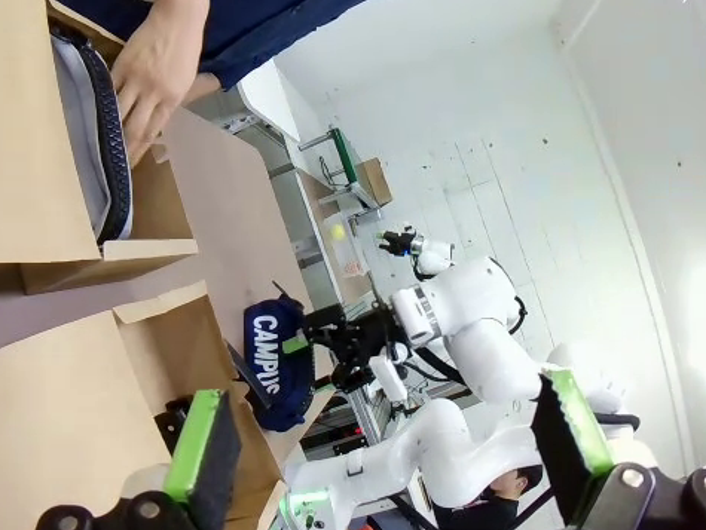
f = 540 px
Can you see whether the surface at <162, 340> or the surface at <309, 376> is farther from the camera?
Of the surface at <162, 340> and the surface at <309, 376>, the one sitting further away is the surface at <309, 376>.
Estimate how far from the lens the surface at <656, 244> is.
Looking through the camera, the surface at <656, 244> is about 2.87 m away.
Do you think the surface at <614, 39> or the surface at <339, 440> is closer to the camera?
The nearer to the camera, of the surface at <614, 39> and the surface at <339, 440>, is the surface at <339, 440>.
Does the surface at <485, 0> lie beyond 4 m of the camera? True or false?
False.
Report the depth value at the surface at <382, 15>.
The camera sees the surface at <382, 15> at a depth of 2.77 m.
